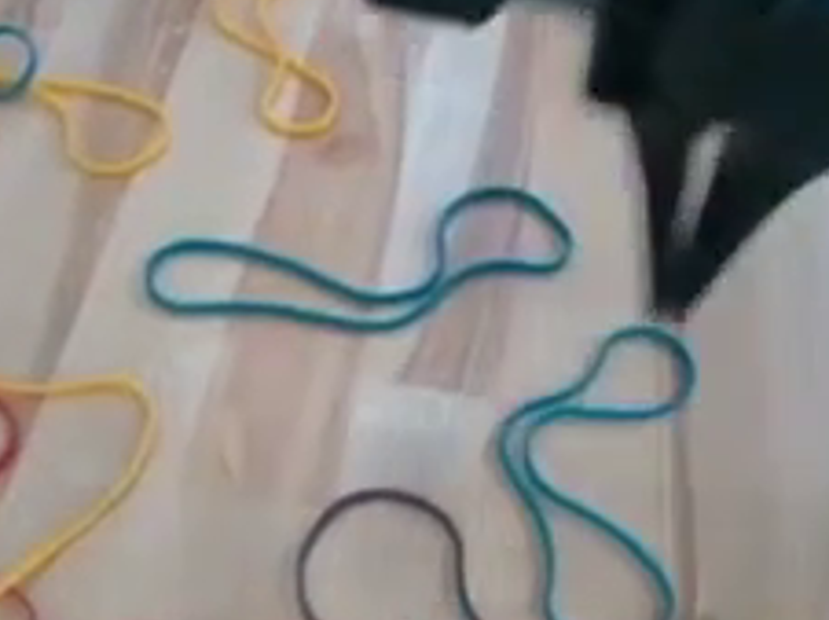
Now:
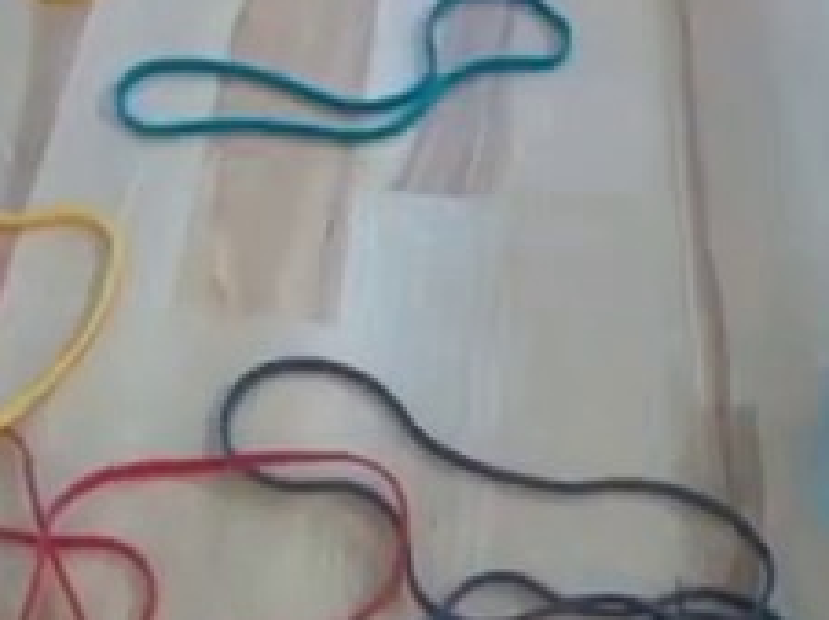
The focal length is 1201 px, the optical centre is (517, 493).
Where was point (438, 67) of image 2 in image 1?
[446, 266]
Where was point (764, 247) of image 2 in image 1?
[738, 461]
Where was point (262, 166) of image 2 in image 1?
[275, 350]
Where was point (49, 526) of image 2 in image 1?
out of view
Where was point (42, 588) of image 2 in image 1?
out of view
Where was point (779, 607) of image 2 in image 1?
out of view
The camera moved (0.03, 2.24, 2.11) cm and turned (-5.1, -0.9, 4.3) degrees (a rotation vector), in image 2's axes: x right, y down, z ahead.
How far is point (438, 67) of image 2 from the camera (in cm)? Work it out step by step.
Match in image 1: (446, 266)
Lens distortion: small
Without the rotation = (446, 266) rotated by (5.1, 0.9, -4.3) degrees = (442, 159)
Disparity in y = 159 - 67 = 92 px
Pixels from centre = 159 - 493 = -334 px
Depth = (focal length × move down - pixels from centre × move ahead) / disparity = (1201 × 2.24 - (-334) × 2.11) / 92 = (2690.24 - (-704.74)) / 92 = 3394.98 / 92 = 36.9 cm
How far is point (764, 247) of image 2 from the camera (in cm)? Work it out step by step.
Match in image 1: (738, 461)
Lens distortion: small
Without the rotation = (738, 461) rotated by (5.1, 0.9, -4.3) degrees = (752, 336)
Disparity in y = 336 - 247 = 89 px
Pixels from centre = 336 - 493 = -157 px
Depth = (focal length × move down - pixels from centre × move ahead) / disparity = (1201 × 2.24 - (-157) × 2.11) / 89 = (2690.24 - (-331.27)) / 89 = 3021.51 / 89 = 33.9 cm
